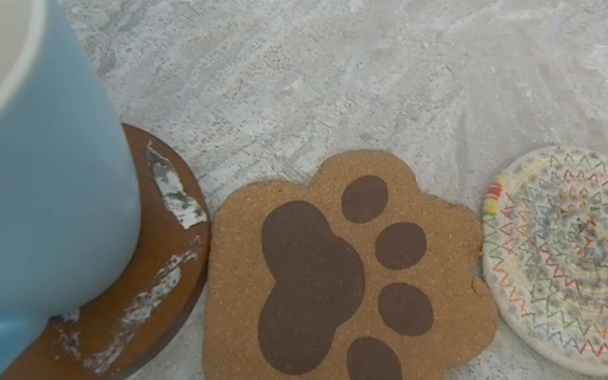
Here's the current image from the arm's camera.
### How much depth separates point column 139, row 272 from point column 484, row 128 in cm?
3.9

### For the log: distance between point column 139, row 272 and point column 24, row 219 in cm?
7.6

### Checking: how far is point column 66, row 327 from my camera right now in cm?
19.4

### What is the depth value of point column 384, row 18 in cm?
27.4

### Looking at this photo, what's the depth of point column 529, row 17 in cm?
27.4

